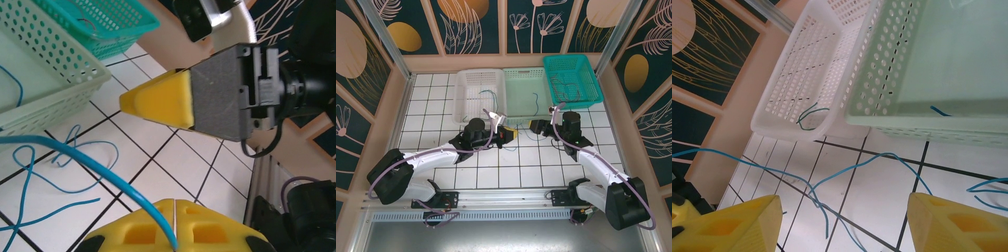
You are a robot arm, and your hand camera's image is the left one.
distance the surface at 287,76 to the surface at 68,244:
26 cm.
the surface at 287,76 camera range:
19 cm.
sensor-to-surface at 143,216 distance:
8 cm.
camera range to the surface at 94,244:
6 cm.
